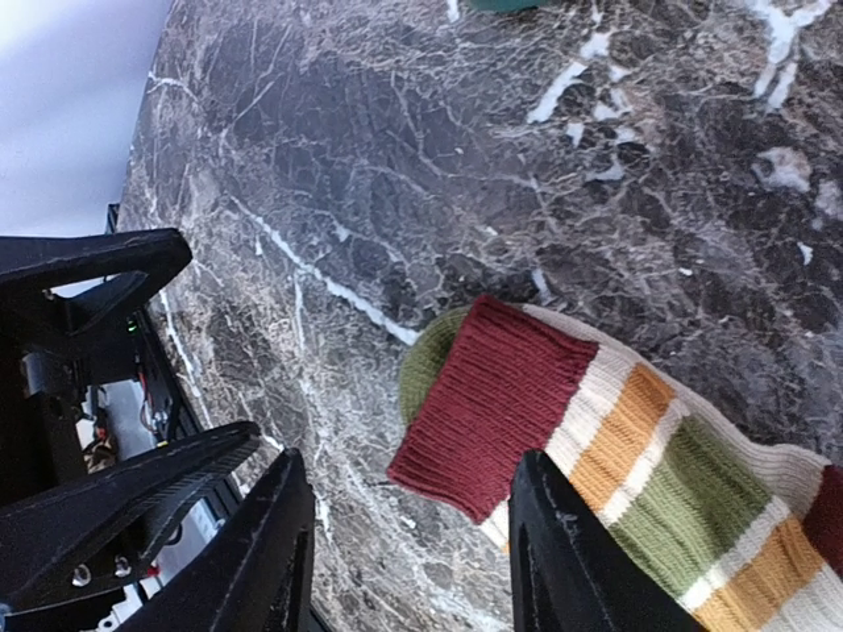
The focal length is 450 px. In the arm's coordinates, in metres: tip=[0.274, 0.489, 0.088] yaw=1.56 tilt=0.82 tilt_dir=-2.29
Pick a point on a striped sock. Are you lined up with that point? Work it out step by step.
Striped sock: at (704, 506)
Going straight down, the gripper lands at: (543, 402)
Offset right in the image ≈ 0.051 m
Offset up in the image ≈ -0.018 m
Image right, in the arm's axes = (cos(yaw), sin(yaw)) = (cos(1.56), sin(1.56)) = (0.011, 1.000)
Image up, in the arm's axes = (-sin(yaw), cos(yaw)) = (-1.000, 0.011)
Move = offset right * image right + offset up * image up = 0.051 * (0.011, 1.000) + (-0.018) * (-1.000, 0.011) = (0.019, 0.051) m
Target = tip + move = (0.274, 0.489) + (0.019, 0.051) = (0.293, 0.540) m
Distance to move = sqrt(0.019^2 + 0.051^2) = 0.054 m
Lined up (within 0.02 m)? 0.054 >= 0.02, so no
